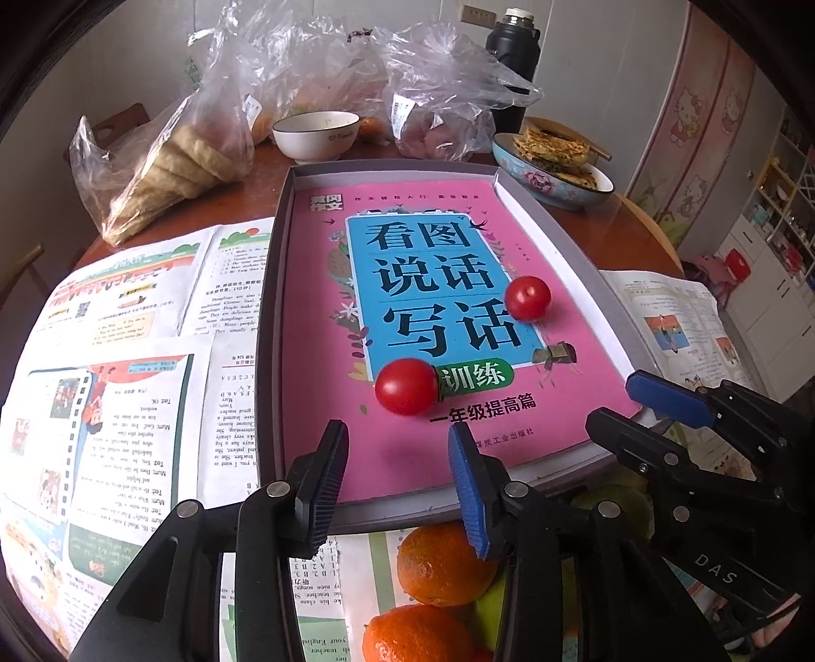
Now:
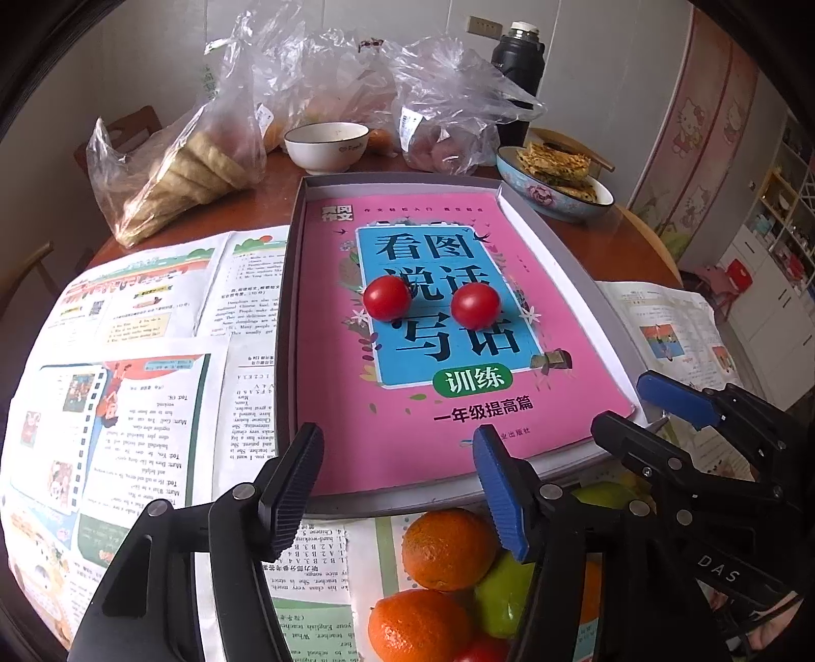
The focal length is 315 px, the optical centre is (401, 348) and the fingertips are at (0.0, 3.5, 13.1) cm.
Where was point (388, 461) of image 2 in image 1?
[381, 467]
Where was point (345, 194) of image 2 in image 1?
[334, 183]
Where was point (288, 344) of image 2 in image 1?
[272, 341]
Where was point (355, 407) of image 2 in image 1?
[345, 408]
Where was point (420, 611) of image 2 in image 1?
[417, 630]
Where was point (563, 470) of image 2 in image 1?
[570, 472]
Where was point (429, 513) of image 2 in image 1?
[425, 526]
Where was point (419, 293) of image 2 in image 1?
[412, 284]
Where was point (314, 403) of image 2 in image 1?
[300, 405]
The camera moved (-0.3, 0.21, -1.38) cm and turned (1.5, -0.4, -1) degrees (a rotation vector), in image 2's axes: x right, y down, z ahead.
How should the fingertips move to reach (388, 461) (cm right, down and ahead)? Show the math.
Same point in image 1: (381, 467)
Lens distortion: small
With the camera's turn undone = (381, 467) rotated by (-1.5, 0.4, 1) degrees = (381, 476)
Parallax in y = 476 − 461 = 15 px
Pixels from centre = 476 − 348 = 128 px
Depth = (focal length × move down − pixels from centre × move ahead) / parallax = (315 × 0.21 − 128 × (-1.38)) / 15 = (66.15 − (-176.64)) / 15 = 242.79 / 15 = 16.2 cm
Right of the camera ≈ -0.7 cm
Down from the camera ≈ 6.1 cm
Offset = (right, down, depth) − fingertips = (-0.7, 6.1, 16.2) − (0.0, 3.5, 13.1) = (-0.7, 2.6, 3.1) cm
Between the fingers? no
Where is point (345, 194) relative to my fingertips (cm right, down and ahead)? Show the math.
Same point in image 1: (334, 183)
Lens distortion: too large to triangulate
Depth ≈ 29.8 cm
Right of the camera ≈ -5.9 cm
Down from the camera ≈ -16.2 cm
Offset = (right, down, depth) − fingertips = (-5.9, -16.2, 29.8) − (0.0, 3.5, 13.1) = (-5.9, -19.7, 16.7) cm
Between the fingers? no
